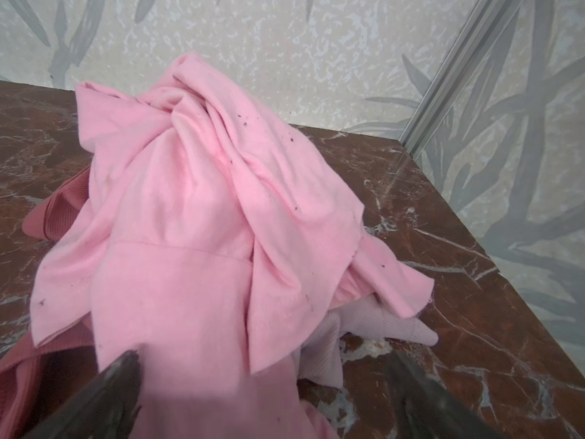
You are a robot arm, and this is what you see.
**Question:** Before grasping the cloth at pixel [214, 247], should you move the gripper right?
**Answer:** no

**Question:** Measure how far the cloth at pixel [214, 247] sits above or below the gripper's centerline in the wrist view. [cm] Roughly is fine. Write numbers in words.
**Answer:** up by two centimetres

